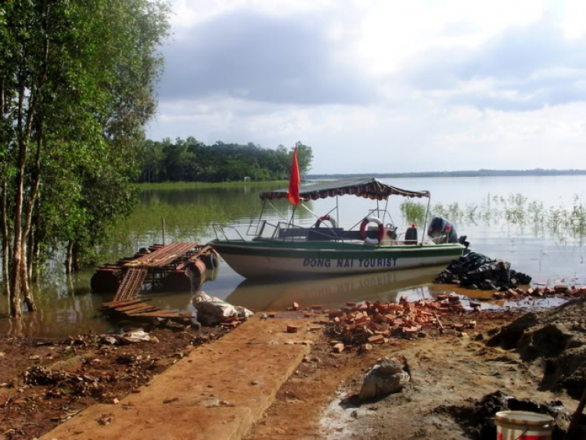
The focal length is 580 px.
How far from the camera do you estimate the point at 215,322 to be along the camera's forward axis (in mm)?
10546

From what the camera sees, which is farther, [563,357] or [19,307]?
[19,307]

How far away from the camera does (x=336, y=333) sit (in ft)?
29.3

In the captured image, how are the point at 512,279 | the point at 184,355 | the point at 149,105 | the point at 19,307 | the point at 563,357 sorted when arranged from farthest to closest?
1. the point at 149,105
2. the point at 512,279
3. the point at 19,307
4. the point at 184,355
5. the point at 563,357

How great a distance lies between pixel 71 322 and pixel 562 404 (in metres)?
9.41

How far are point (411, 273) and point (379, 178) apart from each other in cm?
315

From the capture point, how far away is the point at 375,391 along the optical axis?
5782 mm

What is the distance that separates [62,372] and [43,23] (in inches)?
254

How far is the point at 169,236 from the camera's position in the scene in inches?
951

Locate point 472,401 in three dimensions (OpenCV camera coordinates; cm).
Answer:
(158, 159, 512)

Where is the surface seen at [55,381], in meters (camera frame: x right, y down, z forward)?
(-2.78, 1.89, 6.81)

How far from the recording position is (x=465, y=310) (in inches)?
440

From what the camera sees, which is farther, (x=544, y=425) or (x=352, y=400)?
(x=352, y=400)

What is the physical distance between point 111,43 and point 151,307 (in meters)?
6.92

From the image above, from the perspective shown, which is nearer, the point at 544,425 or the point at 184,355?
the point at 544,425

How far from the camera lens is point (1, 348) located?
28.3ft

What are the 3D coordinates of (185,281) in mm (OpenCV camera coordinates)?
(-2643, 1504, 14256)

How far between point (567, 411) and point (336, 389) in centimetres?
255

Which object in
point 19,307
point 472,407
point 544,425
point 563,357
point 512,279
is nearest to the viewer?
point 544,425

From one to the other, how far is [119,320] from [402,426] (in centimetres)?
758

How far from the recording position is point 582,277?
1597 cm

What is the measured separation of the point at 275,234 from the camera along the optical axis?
16.8 metres

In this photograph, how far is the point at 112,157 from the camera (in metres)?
16.1
